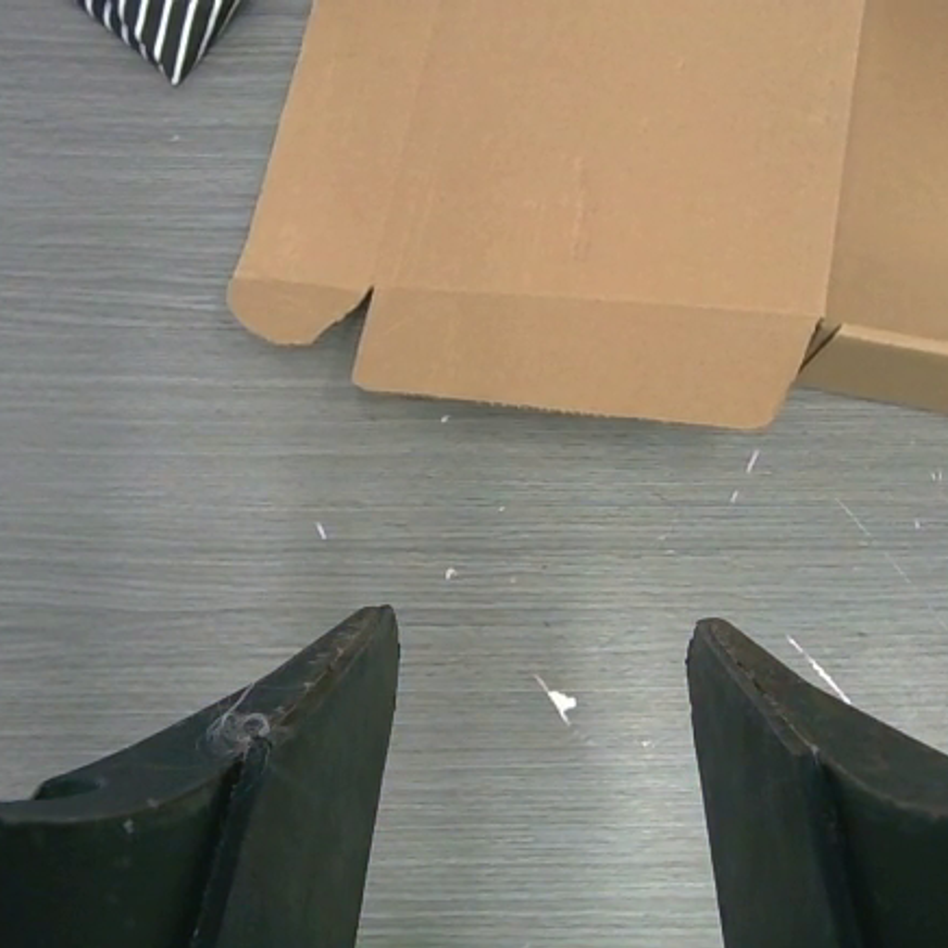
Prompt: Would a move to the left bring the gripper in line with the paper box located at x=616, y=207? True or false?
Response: False.

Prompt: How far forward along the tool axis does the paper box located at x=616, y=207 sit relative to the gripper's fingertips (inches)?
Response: 8

